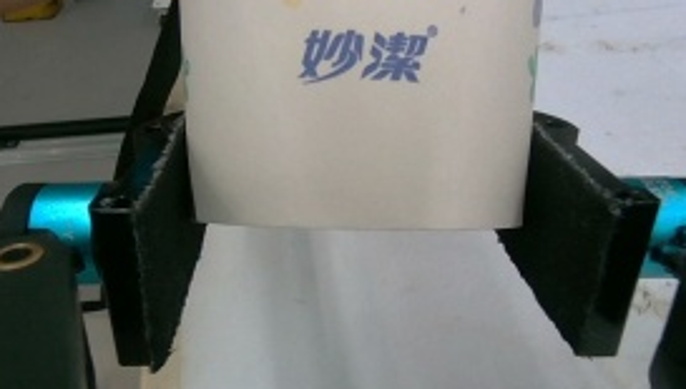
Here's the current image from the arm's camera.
nearest pick (the spot at pixel [1, 66], the spot at pixel [69, 18])	The spot at pixel [1, 66].
the spot at pixel [11, 51] range from camera	5.8 ft.
larger camera distance the spot at pixel [11, 79] or the spot at pixel [18, 31]	The spot at pixel [18, 31].
range the spot at pixel [11, 79] to the spot at pixel [272, 372]	5.9 ft.
